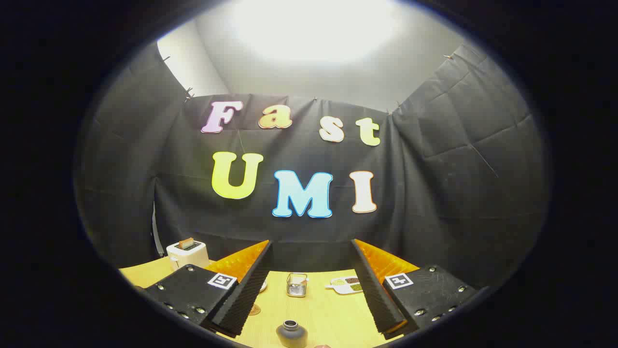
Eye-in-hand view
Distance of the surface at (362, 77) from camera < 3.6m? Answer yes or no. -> Yes
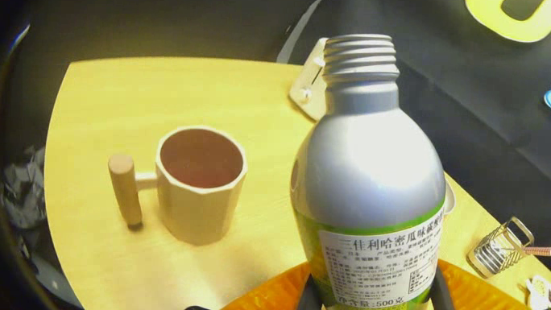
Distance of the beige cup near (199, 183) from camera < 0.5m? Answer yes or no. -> Yes
